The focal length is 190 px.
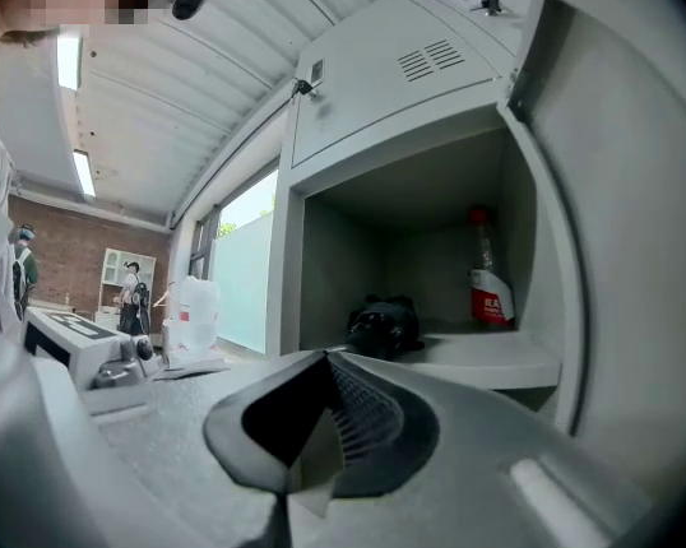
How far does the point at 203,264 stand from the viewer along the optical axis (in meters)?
2.40

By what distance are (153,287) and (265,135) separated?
148.60 inches

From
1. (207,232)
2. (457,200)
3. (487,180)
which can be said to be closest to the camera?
(487,180)

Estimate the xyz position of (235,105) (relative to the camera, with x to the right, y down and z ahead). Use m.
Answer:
(-1.019, -1.607, 1.286)

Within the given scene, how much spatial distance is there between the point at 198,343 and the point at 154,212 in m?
4.03

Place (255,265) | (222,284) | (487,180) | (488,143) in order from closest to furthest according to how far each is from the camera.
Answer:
(488,143) → (487,180) → (255,265) → (222,284)

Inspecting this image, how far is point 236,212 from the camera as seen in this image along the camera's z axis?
7.058 feet

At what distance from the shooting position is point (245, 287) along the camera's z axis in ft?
5.65

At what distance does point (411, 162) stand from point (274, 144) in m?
1.79

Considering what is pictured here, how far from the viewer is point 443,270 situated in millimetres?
467

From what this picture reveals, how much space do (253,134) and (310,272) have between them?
187.9cm

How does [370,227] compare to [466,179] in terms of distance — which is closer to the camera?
[466,179]

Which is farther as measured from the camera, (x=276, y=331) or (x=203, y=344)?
(x=203, y=344)

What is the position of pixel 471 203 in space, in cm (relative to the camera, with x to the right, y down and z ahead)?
(24.8, -13.1, 32.0)

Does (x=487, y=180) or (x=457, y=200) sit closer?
(x=487, y=180)

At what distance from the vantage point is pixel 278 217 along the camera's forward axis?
23.4 cm

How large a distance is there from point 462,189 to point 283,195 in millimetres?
282

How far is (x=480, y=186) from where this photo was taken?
10.31 inches

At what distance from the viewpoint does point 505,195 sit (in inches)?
9.16

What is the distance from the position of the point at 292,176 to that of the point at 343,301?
0.23 metres

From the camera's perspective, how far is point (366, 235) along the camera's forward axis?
46.6 cm

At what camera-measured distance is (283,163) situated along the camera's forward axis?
0.25m

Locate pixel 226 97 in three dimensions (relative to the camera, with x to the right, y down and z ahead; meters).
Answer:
(-1.070, -1.628, 1.183)
